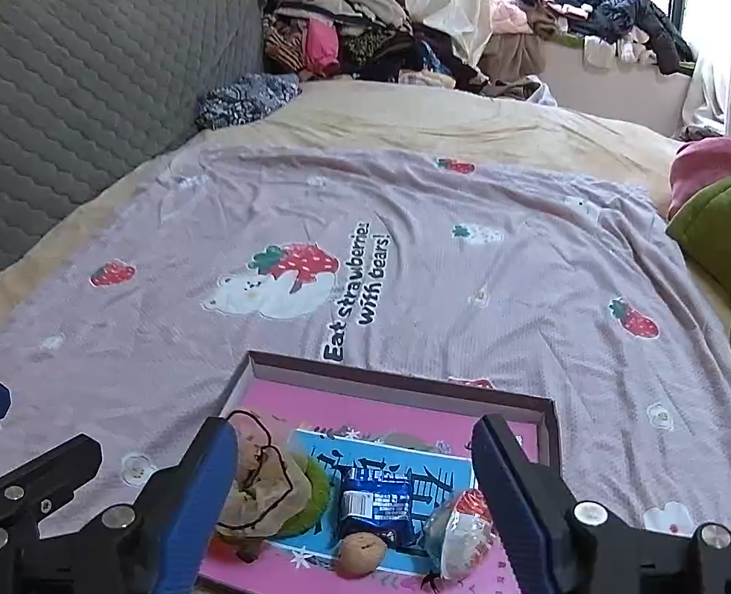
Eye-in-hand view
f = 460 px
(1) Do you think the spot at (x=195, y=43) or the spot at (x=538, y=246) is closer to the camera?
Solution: spot at (x=538, y=246)
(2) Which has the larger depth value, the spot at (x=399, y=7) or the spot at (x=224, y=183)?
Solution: spot at (x=399, y=7)
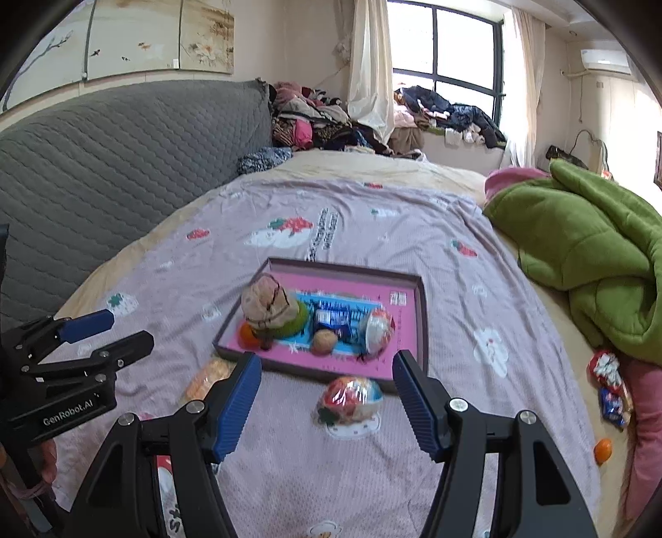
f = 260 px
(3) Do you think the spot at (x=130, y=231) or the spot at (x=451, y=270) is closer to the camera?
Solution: spot at (x=451, y=270)
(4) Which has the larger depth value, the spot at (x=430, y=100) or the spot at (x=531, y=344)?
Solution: spot at (x=430, y=100)
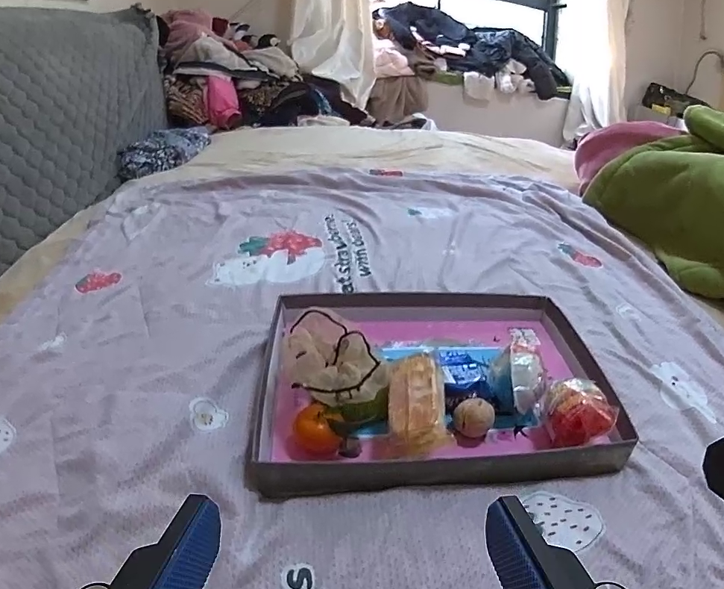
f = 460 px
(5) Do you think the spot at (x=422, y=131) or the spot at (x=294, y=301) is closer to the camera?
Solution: spot at (x=294, y=301)
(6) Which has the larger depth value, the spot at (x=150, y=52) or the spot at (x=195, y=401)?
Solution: spot at (x=150, y=52)
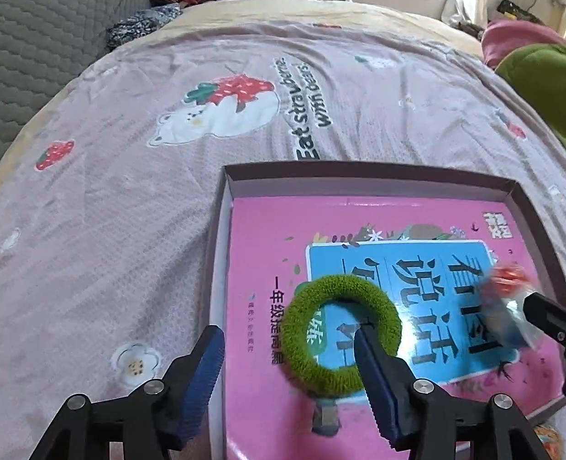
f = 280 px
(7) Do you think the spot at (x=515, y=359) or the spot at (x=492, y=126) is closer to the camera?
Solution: spot at (x=515, y=359)
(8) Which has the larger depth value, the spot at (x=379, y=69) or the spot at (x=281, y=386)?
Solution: spot at (x=379, y=69)
